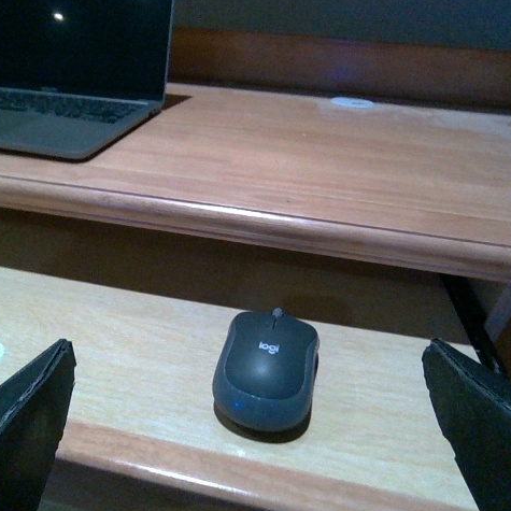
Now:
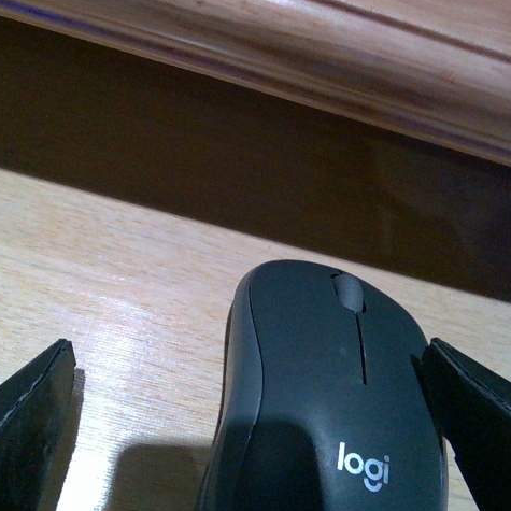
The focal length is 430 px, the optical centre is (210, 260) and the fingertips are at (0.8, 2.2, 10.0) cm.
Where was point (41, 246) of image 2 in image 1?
[147, 317]
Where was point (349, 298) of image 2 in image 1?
[275, 312]
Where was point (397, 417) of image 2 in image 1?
[286, 338]
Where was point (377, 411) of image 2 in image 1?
[278, 336]
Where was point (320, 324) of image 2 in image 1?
[260, 320]
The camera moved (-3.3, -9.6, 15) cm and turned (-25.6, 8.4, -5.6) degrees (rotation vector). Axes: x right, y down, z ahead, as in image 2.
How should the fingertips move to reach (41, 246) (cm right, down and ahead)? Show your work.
Match in image 1: (147, 317)
Lens distortion: small
Without the rotation = (147, 317) rotated by (25.6, -8.4, 5.6) degrees = (79, 108)
Parallax in y = 108 − 246 = -138 px
Pixels from centre = 108 − 260 = -152 px
Depth = (focal length × move down − pixels from centre × move ahead) ÷ parallax = (430 × (-9.6) − (-152) × 15) ÷ (-138) = (-4128 − (-2280)) ÷ (-138) = -1848 ÷ (-138) = 13.4 cm
Right of the camera = (x − centre x) × depth ÷ focal length = (41 − 210) × 13.4 ÷ 430 = -5.3 cm
Down from the camera = (y − centre y) × depth ÷ focal length = (246 − 260) × 13.4 ÷ 430 = -0.4 cm
From the fingertips = (right, down, depth) − fingertips = (-5.3, -0.4, 13.4) − (0.8, 2.2, 10.0) = (-6.1, -2.6, 3.4) cm
Between the fingers? no
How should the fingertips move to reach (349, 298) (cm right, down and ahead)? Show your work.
Match in image 1: (275, 312)
Lens distortion: small
Without the rotation = (275, 312) rotated by (25.6, -8.4, 5.6) degrees = (216, 118)
Parallax in y = 118 − 298 = -180 px
Pixels from centre = 118 − 260 = -142 px
Depth = (focal length × move down − pixels from centre × move ahead) ÷ parallax = (430 × (-9.6) − (-142) × 15) ÷ (-180) = (-4128 − (-2130)) ÷ (-180) = -1998 ÷ (-180) = 11.1 cm
Right of the camera = (x − centre x) × depth ÷ focal length = (349 − 210) × 11.1 ÷ 430 = 3.6 cm
Down from the camera = (y − centre y) × depth ÷ focal length = (298 − 260) × 11.1 ÷ 430 = 1.0 cm
From the fingertips = (right, down, depth) − fingertips = (3.6, 1.0, 11.1) − (0.8, 2.2, 10.0) = (2.8, -1.2, 1.1) cm
Between the fingers? no
